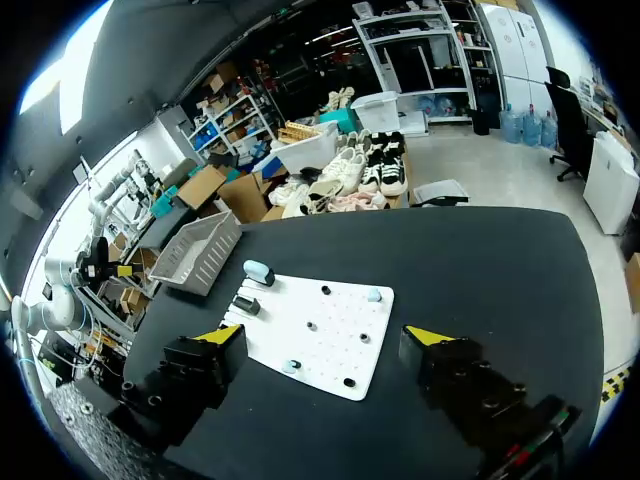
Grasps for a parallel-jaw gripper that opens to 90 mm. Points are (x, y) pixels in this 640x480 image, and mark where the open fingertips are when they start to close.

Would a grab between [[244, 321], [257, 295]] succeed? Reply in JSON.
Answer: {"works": true}

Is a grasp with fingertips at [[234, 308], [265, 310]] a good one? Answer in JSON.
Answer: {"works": true}

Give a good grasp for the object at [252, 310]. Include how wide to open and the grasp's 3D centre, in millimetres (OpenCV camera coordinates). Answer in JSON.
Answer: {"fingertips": [[242, 324], [256, 292]], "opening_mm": 67, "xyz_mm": [-134, 102, 352]}

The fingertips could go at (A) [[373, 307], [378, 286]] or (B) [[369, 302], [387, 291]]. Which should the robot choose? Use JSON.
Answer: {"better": "A", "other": "slips"}

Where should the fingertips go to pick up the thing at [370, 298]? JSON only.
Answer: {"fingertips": [[354, 294], [397, 297]]}

